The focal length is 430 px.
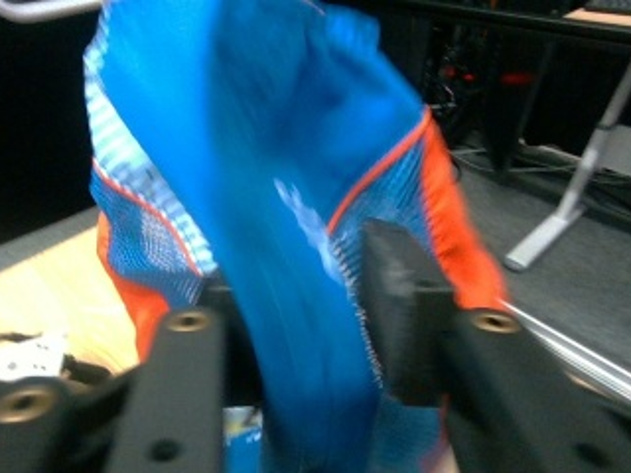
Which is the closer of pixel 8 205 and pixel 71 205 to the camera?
pixel 8 205

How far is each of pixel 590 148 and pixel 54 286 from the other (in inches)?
62.80

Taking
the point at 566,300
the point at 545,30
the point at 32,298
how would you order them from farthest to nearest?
the point at 566,300 → the point at 545,30 → the point at 32,298

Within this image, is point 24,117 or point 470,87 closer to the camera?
point 24,117

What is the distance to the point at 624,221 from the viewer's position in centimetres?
167.8

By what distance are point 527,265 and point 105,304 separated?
51.75 inches

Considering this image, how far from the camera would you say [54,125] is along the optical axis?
1247mm

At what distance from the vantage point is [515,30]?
969 mm

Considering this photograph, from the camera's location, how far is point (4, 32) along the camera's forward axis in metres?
1.038

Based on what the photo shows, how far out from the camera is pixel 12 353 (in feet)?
1.088

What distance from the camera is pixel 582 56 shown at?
178.5 cm

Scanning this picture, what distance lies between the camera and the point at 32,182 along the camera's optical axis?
1290mm

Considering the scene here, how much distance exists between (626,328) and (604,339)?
0.090 metres

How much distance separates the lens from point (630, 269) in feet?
4.890

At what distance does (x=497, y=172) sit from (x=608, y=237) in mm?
438

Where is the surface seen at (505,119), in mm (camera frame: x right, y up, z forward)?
(726, 452, 1721)

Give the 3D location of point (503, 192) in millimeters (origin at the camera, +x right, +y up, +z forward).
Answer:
(762, 182, 1828)

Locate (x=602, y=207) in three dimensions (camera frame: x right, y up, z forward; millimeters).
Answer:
(1065, 107, 1704)

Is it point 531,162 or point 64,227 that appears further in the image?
point 531,162

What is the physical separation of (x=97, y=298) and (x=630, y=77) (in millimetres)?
1519

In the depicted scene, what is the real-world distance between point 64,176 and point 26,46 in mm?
419

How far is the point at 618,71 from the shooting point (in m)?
1.752

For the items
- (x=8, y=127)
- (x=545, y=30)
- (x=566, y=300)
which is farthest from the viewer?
(x=566, y=300)
